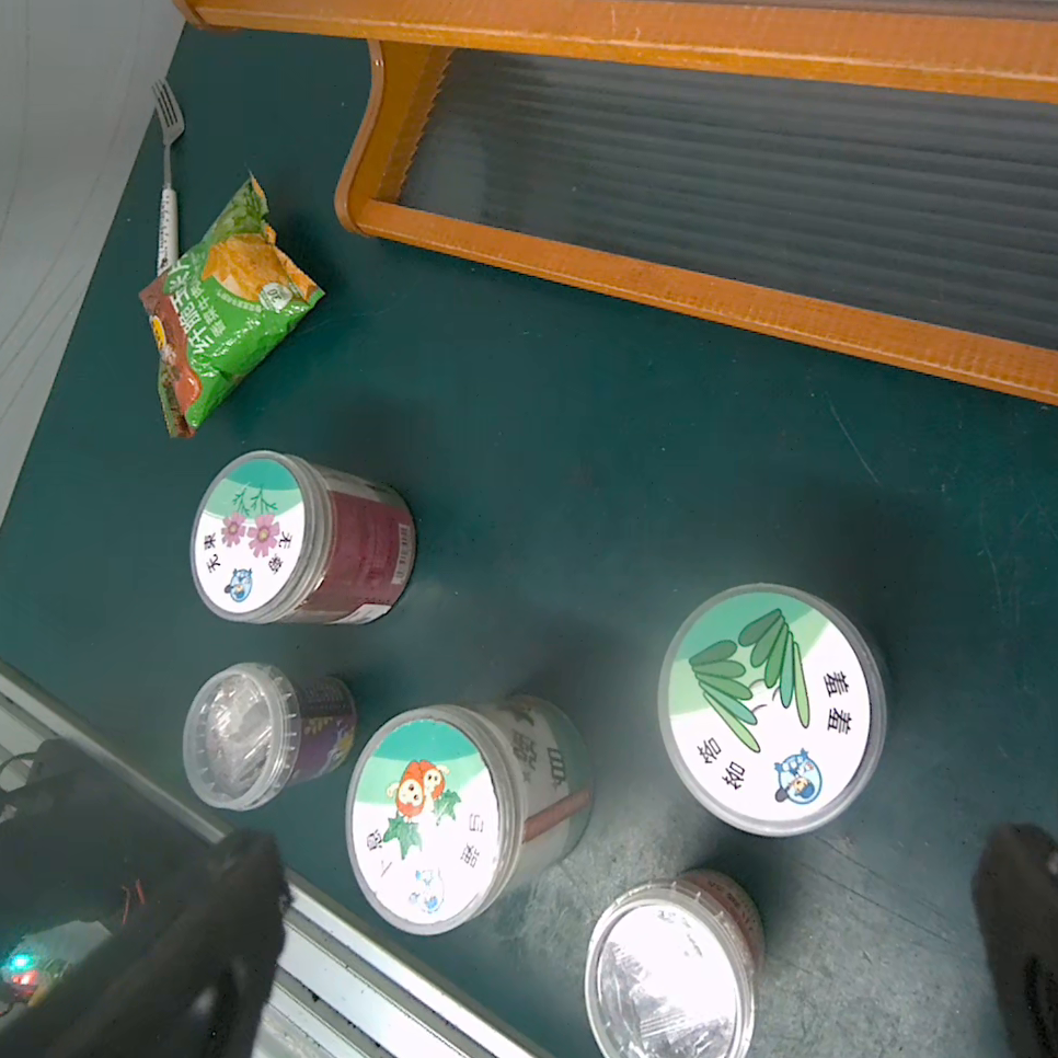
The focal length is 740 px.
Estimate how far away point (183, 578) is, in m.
0.52
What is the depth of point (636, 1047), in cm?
29.0
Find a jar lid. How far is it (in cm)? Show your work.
Location: (772, 693)
Endpoints: (660, 710), (884, 710)
Span in the image = 884 - 660 = 224 px
Actual span ~ 8.3 cm
Distance from the camera = focal length * actual span / span in the image = 740 * 8.3 / 224 = 27.4 cm
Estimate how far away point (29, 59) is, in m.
0.58
